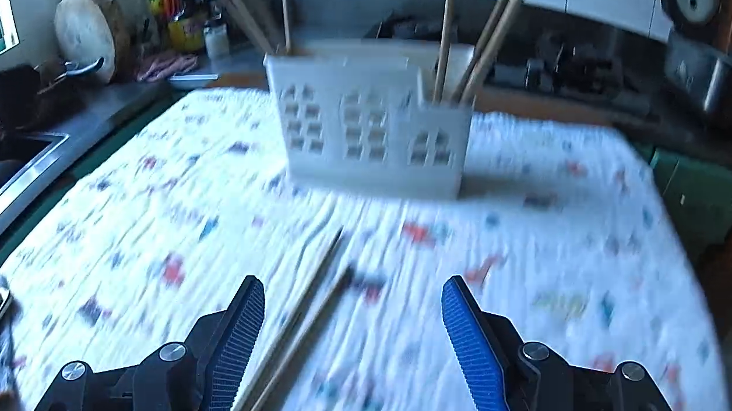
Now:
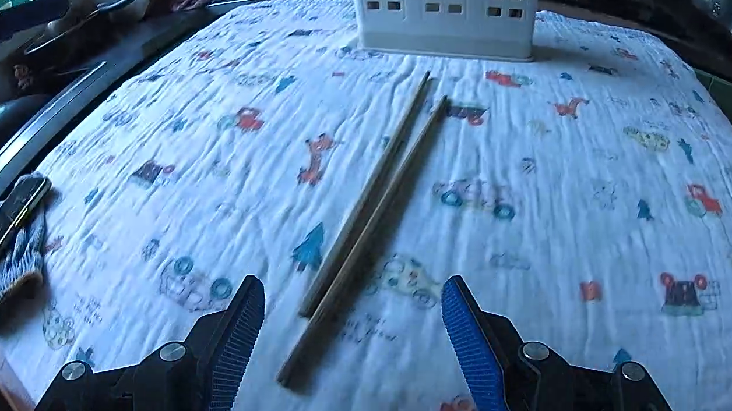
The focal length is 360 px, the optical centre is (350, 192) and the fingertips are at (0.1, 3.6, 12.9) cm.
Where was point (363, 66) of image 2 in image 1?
[283, 209]
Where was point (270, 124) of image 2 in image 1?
[190, 280]
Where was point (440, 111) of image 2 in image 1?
[341, 282]
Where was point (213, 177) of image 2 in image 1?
[141, 332]
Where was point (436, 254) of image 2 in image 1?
out of view
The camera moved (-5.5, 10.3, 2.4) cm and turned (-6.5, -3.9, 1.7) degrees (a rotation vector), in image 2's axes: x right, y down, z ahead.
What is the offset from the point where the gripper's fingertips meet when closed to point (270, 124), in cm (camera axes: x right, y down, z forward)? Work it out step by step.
Same point in image 1: (190, 280)
Lens distortion: too large to triangulate
Depth ≈ 28.1 cm
Right of the camera ≈ -6.4 cm
Down from the camera ≈ -5.5 cm
From the fingertips = (right, down, depth) − fingertips = (-6.4, -5.5, 28.1) − (0.1, 3.6, 12.9) = (-6.5, -9.1, 15.2) cm
If I closed now, would that point be between the fingertips? no
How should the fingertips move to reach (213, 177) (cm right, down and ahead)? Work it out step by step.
Same point in image 1: (141, 332)
Lens distortion: too large to triangulate
Depth ≈ 24.3 cm
Right of the camera ≈ -9.7 cm
Down from the camera ≈ -1.1 cm
From the fingertips = (right, down, depth) − fingertips = (-9.7, -1.1, 24.3) − (0.1, 3.6, 12.9) = (-9.8, -4.7, 11.4) cm
If I closed now, would that point be between the fingertips? no
